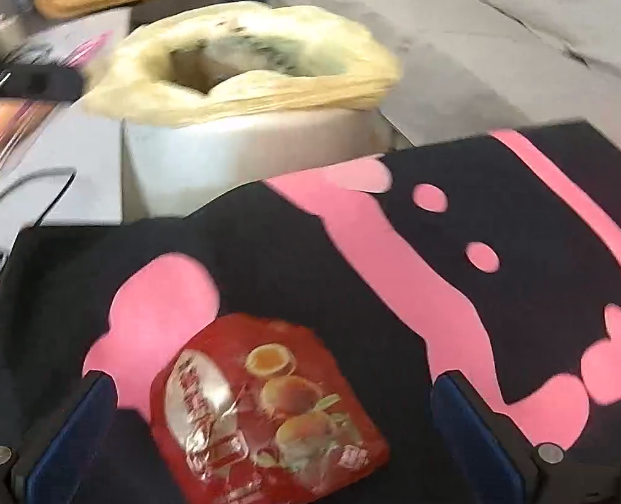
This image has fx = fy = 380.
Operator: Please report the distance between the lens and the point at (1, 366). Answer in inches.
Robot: 4.7 inches
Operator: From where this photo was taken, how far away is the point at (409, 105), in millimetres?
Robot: 786 millimetres
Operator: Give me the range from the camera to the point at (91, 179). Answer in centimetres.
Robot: 35.5 centimetres
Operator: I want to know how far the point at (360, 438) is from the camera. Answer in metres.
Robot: 0.113 metres
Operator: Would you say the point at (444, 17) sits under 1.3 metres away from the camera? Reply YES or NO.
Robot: YES
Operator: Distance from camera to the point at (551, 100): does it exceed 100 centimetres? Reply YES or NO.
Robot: NO
